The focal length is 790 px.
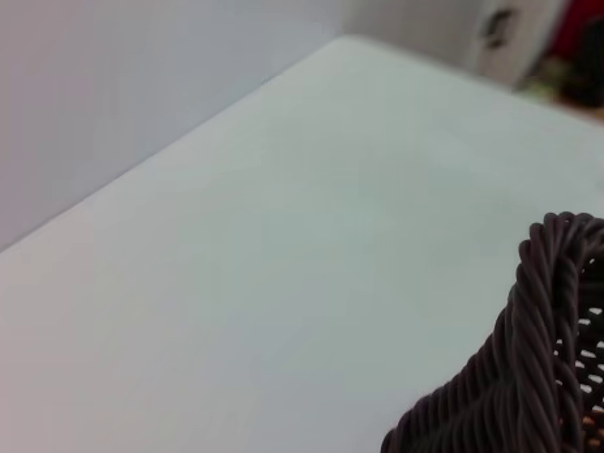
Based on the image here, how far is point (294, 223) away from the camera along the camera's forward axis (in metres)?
0.59

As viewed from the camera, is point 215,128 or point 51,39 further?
point 215,128

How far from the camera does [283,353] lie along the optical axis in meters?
0.48

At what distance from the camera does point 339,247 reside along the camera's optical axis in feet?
1.89

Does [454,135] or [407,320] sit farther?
[454,135]

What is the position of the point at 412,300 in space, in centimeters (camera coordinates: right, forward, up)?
(7.6, 54.2, -5.1)

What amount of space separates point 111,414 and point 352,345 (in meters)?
0.15

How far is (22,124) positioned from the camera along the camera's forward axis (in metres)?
0.48

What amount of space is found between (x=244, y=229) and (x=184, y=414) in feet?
0.58

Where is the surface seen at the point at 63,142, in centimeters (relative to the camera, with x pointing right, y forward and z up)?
(-15.3, 52.1, 5.4)

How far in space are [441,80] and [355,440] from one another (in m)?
0.51

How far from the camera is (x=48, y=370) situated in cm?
44.7

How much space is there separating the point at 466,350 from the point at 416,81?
404 mm

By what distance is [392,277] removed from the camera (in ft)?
1.83

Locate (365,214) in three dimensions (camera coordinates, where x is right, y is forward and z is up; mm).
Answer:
(50, 618, 9)

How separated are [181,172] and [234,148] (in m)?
0.06

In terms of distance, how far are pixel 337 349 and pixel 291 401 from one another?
0.179 ft

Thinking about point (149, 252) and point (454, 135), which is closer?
point (149, 252)

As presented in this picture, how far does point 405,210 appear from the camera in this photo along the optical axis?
0.63m

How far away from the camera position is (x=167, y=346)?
18.49 inches

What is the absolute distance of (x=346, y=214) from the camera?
613mm
